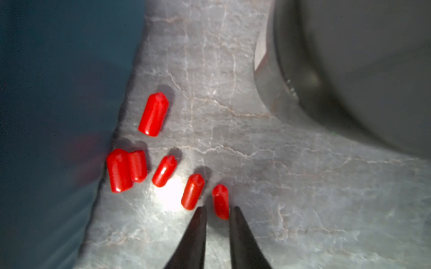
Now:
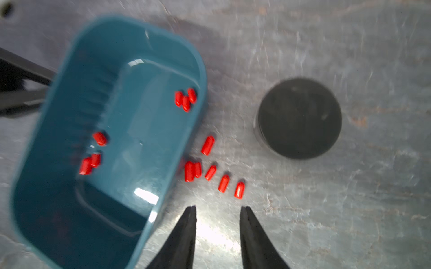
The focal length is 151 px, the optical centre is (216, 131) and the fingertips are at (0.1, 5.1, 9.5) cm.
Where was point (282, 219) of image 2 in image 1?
[304, 248]
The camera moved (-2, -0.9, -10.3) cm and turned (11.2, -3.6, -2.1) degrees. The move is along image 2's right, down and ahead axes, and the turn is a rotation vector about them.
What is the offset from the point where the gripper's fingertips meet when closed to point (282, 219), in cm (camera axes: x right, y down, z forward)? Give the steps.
Same point in image 1: (304, 248)
Lens distortion: small
With the camera's turn undone = (304, 248) rotated by (-11.2, 3.6, 2.1) degrees = (332, 317)
Parallax in y = 317 - 219 = 98 px
Pixels from centre = 317 - 131 = 186 px
Depth = (focal length * move down - pixels from centre * move ahead) / parallax = (151 * (-0.9) - 186 * (-10.3)) / 98 = (-135.9 - (-1915.8)) / 98 = 1779.9 / 98 = 18.2 cm
Right of the camera: about 7.9 cm
Down from the camera: about 9.9 cm
From the fingertips = (right, down, depth) - fingertips = (7.9, 9.9, 18.2) - (0.1, 5.1, 9.5) = (7.8, 4.8, 8.7) cm
Between the fingers? no
